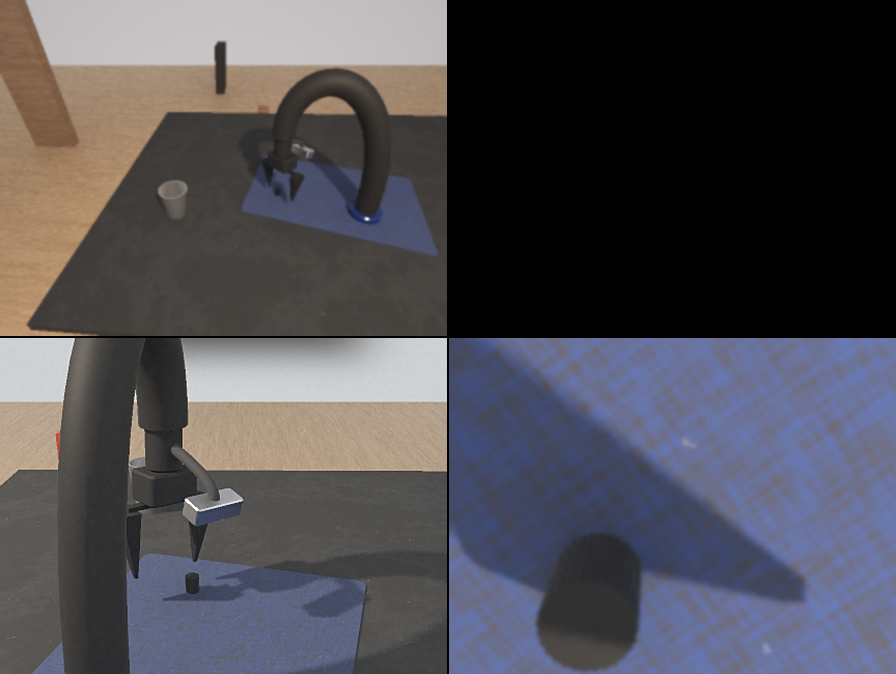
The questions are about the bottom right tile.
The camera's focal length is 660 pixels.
please estimate depth for the cap at column 592, row 604
Report lengths in inches. Answer in JSON.
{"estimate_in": 4.9}
camera to the surface at column 533, row 589 distance pls
Report lengths in inches. Answer in JSON.
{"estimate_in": 5.9}
camera to the surface at column 808, row 393 distance pls
Report lengths in inches. Answer in JSON.
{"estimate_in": 5.3}
How far is the cap at column 592, row 604 to the surface at column 533, row 589? Report lengths in inches. Answer in JSON.
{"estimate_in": 1.2}
